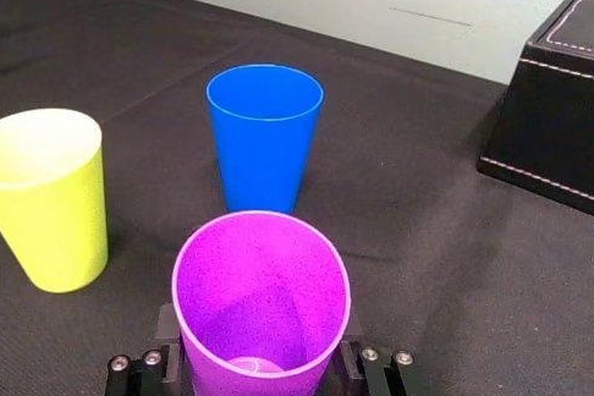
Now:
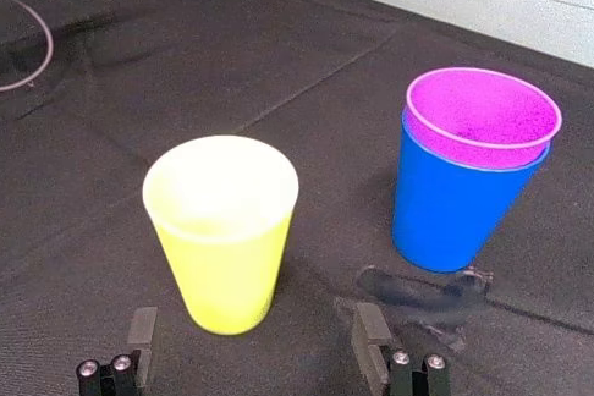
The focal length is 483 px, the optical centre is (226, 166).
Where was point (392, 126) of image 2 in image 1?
hidden
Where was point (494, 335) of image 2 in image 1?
hidden
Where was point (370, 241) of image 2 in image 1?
[205, 206]
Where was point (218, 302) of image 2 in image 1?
[42, 255]
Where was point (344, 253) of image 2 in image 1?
[180, 218]
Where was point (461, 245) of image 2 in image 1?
[270, 196]
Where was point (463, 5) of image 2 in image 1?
[332, 19]
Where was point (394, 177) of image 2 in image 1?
hidden
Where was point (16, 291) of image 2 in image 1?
out of view
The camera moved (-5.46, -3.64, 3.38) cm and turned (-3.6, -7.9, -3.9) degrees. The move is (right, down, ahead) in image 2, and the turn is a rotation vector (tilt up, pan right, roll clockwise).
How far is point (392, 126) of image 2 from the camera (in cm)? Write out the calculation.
Match in image 1: hidden, so can't triangulate
Depth ≈ 36.0 cm
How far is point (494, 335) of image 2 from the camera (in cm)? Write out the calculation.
Match in image 1: hidden, so can't triangulate
Depth ≈ 23.0 cm
